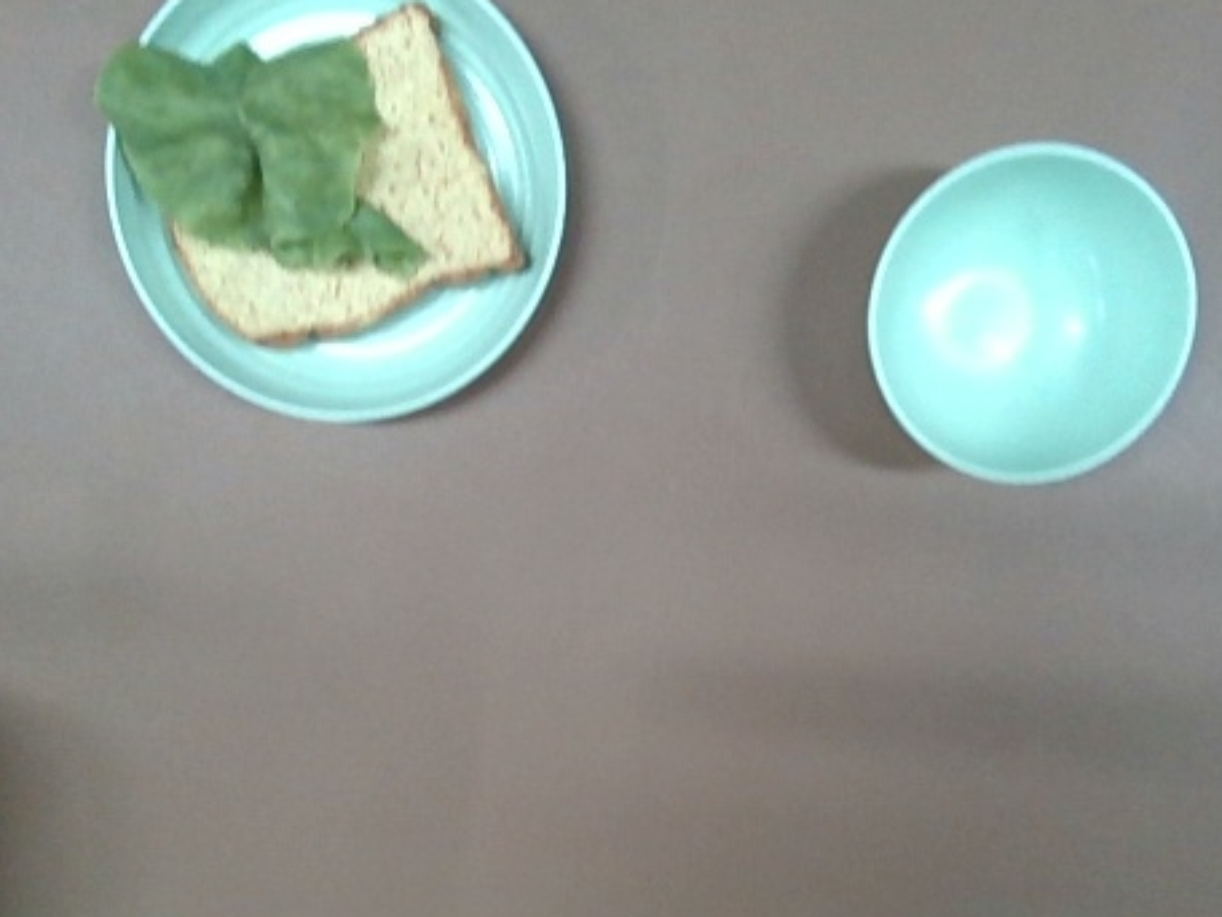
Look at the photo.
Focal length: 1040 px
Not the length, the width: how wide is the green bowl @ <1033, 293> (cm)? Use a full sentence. The green bowl @ <1033, 293> is roughly 13.3 cm across.
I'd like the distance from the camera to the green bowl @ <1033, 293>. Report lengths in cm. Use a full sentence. Looking through the camera, the green bowl @ <1033, 293> is about 46.3 cm away.
